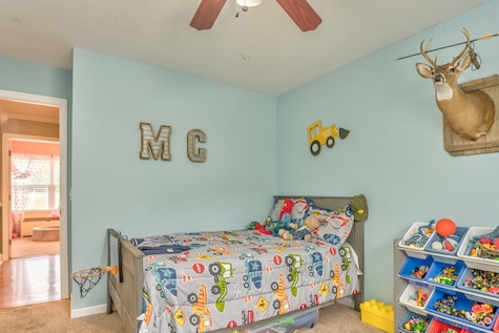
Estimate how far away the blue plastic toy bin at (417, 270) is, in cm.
248.4
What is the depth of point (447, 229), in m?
2.252
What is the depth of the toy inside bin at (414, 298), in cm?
242.0
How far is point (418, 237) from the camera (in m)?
2.438
